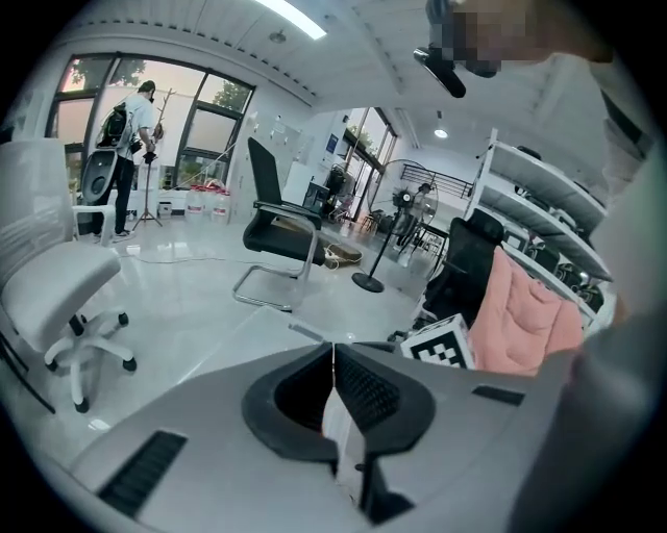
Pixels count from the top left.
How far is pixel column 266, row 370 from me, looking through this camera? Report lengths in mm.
roughly 69 mm
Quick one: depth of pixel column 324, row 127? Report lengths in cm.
roughly 320.4 cm
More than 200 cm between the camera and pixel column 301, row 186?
yes
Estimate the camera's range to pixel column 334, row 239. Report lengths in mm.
roughly 2605 mm
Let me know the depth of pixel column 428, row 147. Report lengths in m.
roughly 5.991 m
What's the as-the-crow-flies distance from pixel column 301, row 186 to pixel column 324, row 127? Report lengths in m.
roughly 1.839 m
